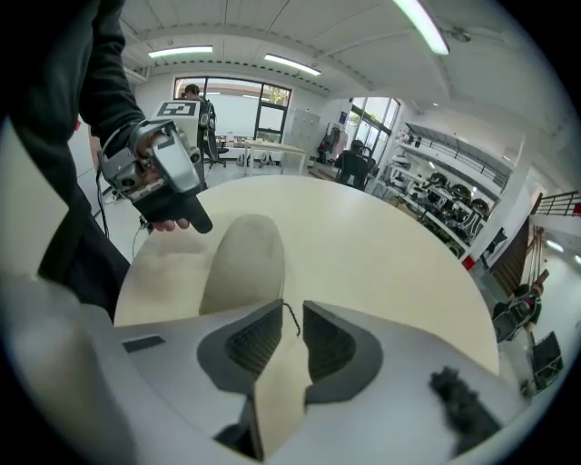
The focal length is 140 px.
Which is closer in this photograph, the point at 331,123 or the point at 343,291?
the point at 343,291

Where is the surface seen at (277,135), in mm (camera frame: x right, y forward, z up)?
(-556, 4121, 3397)

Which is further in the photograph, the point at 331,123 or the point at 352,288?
the point at 331,123

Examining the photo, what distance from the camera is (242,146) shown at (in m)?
3.804

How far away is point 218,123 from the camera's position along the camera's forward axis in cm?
314.4

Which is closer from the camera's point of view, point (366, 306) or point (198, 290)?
point (198, 290)

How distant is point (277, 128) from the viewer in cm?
395.1

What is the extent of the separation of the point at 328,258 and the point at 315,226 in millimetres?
97

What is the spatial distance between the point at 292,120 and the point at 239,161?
79.98 inches

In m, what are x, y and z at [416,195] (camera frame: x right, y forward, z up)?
(1.913, 1.665, 0.595)

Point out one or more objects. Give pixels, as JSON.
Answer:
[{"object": "thin dark zipper cord", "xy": [292, 319]}, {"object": "case", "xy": [244, 264]}]

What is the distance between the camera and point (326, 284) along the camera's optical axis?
196 millimetres

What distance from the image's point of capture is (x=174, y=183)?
10.3 cm

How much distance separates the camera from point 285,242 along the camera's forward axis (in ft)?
0.822

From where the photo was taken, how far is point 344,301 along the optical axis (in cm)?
17.8

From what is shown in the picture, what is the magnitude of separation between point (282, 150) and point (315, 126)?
287.1cm

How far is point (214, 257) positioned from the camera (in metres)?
0.184

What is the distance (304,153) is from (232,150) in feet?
8.816
